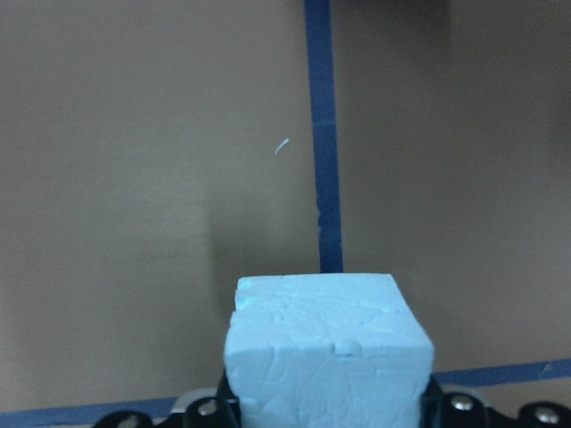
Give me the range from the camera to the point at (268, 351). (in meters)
Approximately 0.112 m.
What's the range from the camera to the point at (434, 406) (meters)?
About 0.108 m from the camera.
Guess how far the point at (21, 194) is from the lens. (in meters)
Approximately 0.168 m.
